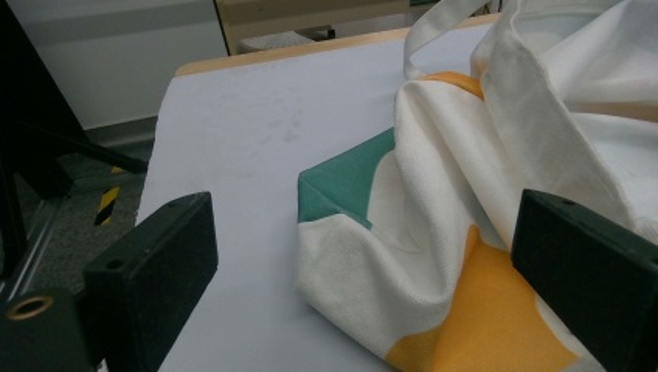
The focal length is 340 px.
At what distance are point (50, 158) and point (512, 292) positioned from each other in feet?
4.586

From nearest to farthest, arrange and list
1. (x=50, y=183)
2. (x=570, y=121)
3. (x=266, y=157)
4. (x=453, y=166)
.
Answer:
(x=570, y=121) < (x=453, y=166) < (x=266, y=157) < (x=50, y=183)

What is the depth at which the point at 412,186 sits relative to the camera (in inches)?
6.31

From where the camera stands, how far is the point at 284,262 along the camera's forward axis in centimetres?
19.8

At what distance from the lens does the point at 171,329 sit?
7.3 centimetres

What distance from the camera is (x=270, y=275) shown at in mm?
192

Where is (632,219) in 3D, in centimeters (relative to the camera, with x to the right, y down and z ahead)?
(8.5, 0.9, 9.4)

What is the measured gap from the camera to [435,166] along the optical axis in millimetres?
168

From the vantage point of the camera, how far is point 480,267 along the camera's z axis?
0.173 metres

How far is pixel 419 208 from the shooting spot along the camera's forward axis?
0.510 feet

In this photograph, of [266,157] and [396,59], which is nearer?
[266,157]

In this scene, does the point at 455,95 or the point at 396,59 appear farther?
the point at 396,59

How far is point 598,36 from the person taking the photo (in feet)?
0.772

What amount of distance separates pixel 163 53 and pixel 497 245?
1381 millimetres

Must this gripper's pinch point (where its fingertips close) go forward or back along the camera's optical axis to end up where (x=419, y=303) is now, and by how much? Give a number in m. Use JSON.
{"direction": "forward", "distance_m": 0.021}

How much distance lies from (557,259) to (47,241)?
133.4 centimetres

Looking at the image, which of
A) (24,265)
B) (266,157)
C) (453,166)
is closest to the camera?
(453,166)

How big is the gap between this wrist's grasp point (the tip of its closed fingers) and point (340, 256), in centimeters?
5.5

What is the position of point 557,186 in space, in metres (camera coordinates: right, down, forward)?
(0.096, 0.000, 0.141)

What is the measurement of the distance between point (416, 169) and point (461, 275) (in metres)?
0.060

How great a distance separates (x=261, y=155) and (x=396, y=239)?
140 millimetres

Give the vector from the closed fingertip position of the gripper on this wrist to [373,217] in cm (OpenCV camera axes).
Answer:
(1.6, 1.1, 8.0)

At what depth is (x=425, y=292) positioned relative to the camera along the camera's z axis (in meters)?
0.138

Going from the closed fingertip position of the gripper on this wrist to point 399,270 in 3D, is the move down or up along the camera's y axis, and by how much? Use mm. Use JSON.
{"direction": "down", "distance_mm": 30}

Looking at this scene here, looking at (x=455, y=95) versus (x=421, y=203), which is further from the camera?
(x=455, y=95)

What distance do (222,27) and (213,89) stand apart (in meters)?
1.046

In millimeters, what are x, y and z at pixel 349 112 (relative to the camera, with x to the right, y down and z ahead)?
(19, -69, 316)
